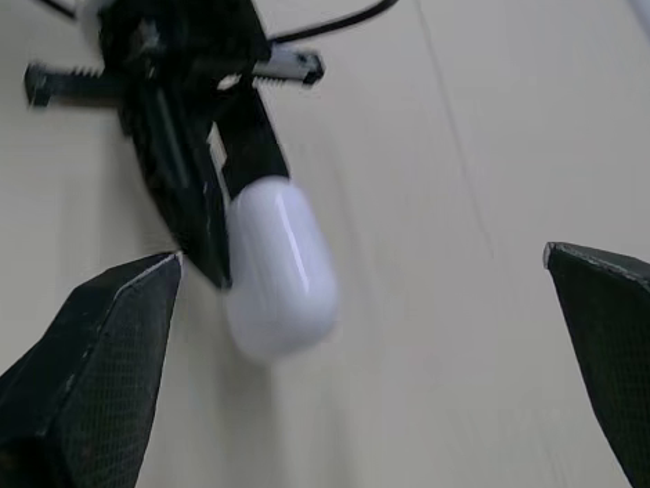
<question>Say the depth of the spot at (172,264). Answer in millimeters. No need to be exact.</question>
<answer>99 mm</answer>
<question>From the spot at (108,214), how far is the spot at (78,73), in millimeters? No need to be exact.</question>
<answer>86 mm</answer>
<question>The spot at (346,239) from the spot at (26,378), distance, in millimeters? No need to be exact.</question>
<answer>253 mm</answer>
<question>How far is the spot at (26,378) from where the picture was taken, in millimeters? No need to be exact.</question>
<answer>62 mm</answer>
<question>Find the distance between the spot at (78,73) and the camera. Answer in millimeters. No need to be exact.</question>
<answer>180 mm</answer>
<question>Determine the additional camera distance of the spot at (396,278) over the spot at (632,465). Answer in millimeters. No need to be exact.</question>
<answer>236 mm</answer>
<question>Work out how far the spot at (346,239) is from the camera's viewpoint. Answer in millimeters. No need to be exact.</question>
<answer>310 mm</answer>
